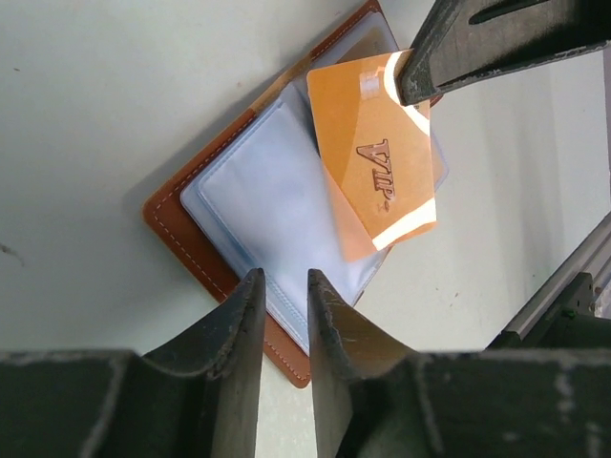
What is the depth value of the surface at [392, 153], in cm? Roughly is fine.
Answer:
Roughly 18 centimeters from the viewpoint.
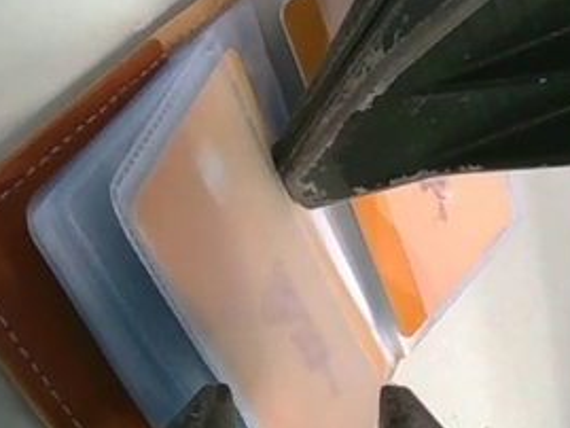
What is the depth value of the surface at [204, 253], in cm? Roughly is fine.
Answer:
Roughly 15 centimeters from the viewpoint.
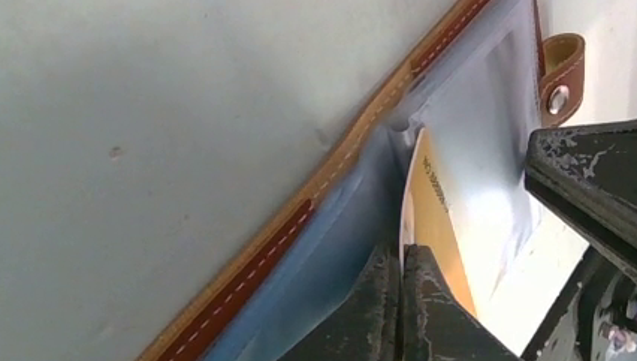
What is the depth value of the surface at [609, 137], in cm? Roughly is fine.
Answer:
Roughly 17 centimeters from the viewpoint.
